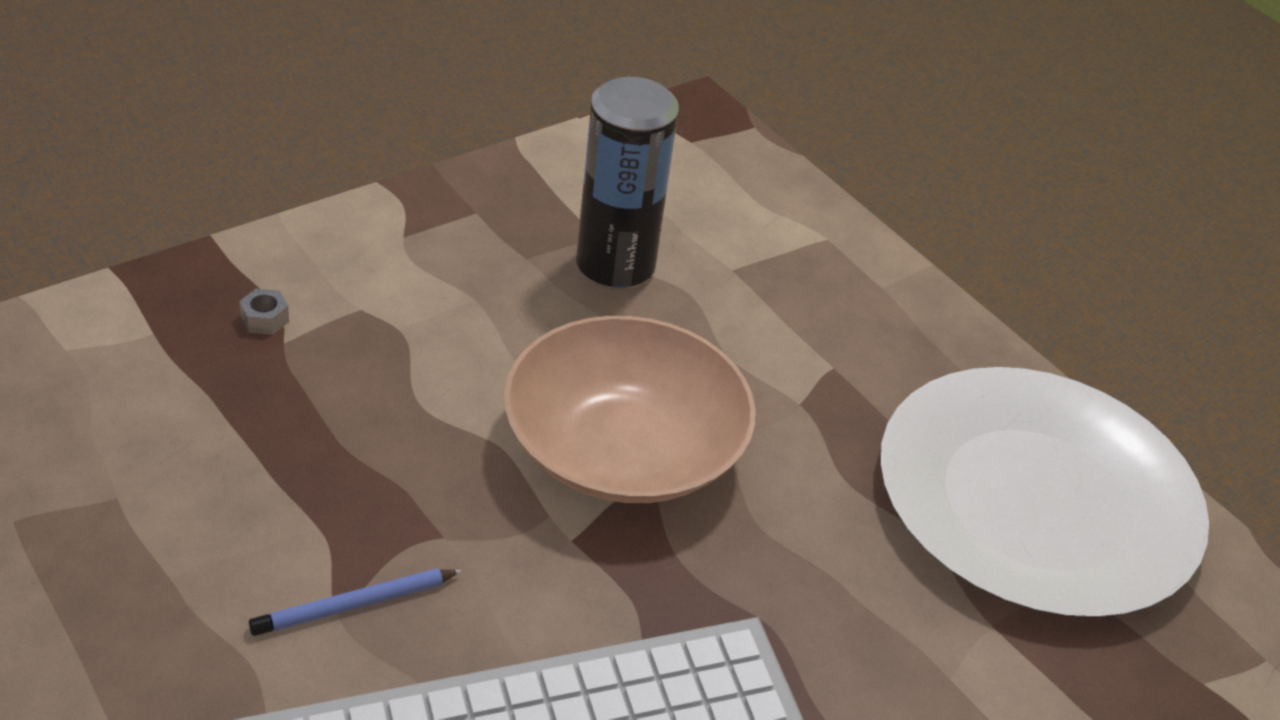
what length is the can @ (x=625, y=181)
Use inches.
5.5
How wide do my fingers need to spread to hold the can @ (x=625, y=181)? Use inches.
2.0
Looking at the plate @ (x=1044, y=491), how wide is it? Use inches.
7.5
